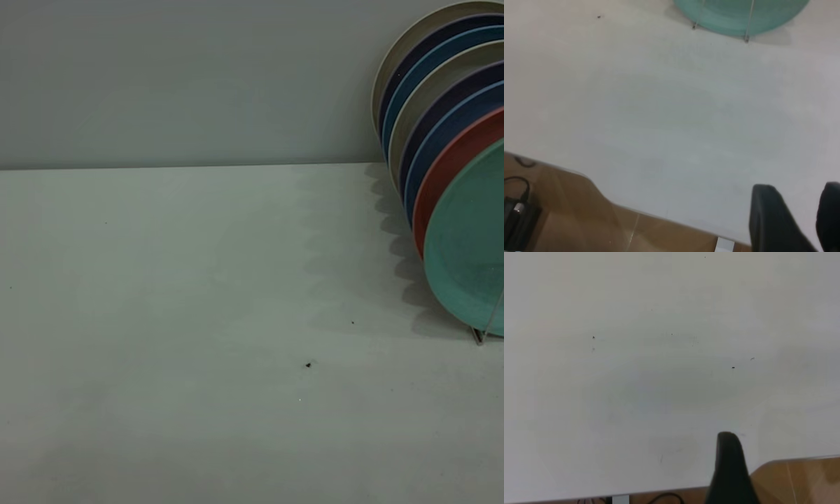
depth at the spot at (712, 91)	46.6 centimetres
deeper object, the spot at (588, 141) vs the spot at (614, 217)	the spot at (614, 217)
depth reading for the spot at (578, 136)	43.8 centimetres
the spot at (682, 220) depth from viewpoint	39.9 centimetres
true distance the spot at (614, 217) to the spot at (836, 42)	100.6 centimetres
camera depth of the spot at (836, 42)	50.1 centimetres
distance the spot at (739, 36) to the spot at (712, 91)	10.6 centimetres
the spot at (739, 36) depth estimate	50.2 centimetres
